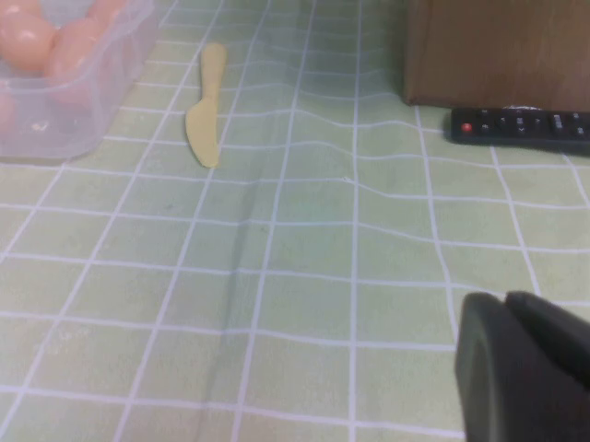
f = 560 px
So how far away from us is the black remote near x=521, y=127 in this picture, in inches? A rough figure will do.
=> 15 inches, roughly.
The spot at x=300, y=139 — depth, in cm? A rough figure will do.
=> That's 40 centimetres.
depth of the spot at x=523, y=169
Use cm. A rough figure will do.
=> I'd say 37 centimetres.
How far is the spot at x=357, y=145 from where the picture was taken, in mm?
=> I'd say 390 millimetres.
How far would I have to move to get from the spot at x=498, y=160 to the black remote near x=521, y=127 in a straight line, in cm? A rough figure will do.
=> Roughly 4 centimetres in a straight line.
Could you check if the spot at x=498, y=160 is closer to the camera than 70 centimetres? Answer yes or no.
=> Yes.
